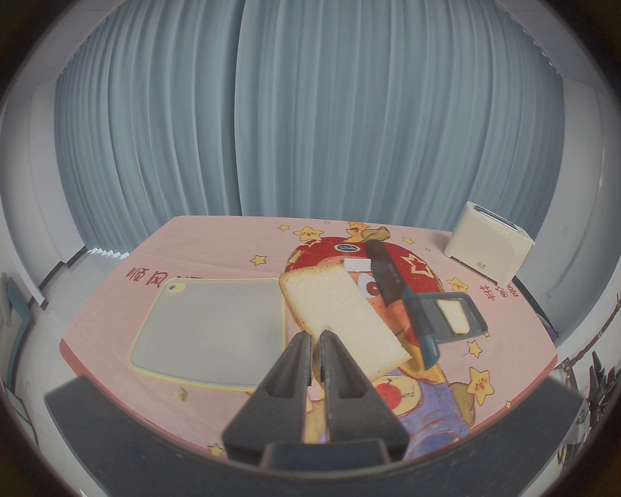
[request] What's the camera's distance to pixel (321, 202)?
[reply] 104.4 centimeters, roughly.
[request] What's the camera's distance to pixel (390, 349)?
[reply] 8.2 centimeters, roughly.
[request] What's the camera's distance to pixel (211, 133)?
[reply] 77.8 centimeters, roughly.
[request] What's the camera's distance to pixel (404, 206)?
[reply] 104.0 centimeters, roughly.
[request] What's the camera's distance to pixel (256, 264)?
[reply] 36.1 centimeters, roughly.
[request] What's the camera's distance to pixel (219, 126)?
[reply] 73.9 centimeters, roughly.
